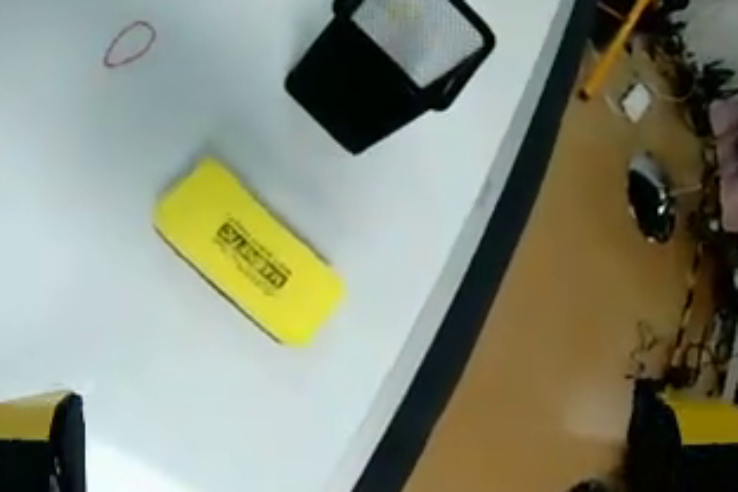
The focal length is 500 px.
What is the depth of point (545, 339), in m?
1.387
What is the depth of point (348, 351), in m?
0.299
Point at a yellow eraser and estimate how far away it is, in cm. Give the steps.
Location: (218, 225)
Opposite edges: (175, 186), (322, 323)
Size in pixels = √((322 − 175)² + (323 − 186)²) = 201 px
Real size ≈ 11.0 cm
Distance = focal length × real size ÷ size in pixels = 500 × 11.0 ÷ 201 = 27.4 cm
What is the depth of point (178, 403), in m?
0.247
